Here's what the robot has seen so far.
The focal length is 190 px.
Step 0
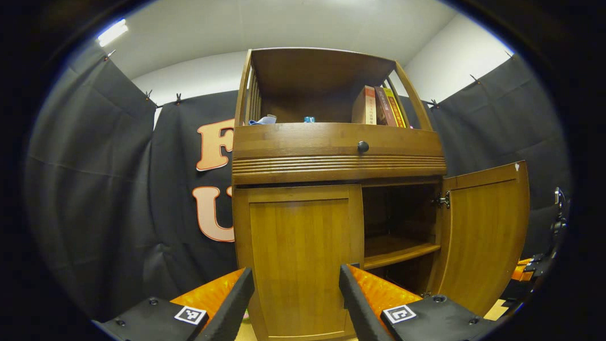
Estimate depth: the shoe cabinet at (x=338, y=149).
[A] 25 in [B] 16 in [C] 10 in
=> B
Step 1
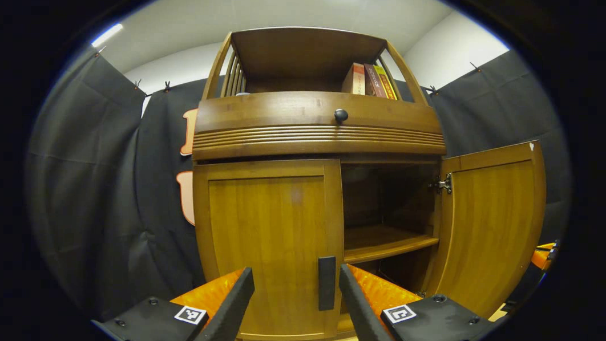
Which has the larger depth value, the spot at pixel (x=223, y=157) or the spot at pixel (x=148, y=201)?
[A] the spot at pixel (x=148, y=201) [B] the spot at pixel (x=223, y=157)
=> A
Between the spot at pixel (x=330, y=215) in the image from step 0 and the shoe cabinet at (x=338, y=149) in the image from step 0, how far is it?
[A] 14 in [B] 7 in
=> B
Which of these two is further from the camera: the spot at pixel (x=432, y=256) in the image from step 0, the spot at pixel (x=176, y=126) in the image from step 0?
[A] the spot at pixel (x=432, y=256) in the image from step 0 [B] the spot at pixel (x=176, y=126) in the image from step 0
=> B
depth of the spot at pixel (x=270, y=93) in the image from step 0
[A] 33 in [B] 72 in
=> A
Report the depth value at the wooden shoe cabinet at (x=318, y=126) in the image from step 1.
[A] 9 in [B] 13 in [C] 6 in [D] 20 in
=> B
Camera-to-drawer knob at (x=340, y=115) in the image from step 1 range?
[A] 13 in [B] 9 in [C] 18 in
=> A
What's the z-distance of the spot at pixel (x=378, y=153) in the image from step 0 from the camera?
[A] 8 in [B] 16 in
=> B
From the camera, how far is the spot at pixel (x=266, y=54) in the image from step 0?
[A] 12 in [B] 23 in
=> B
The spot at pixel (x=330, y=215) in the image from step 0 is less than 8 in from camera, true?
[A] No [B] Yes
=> A
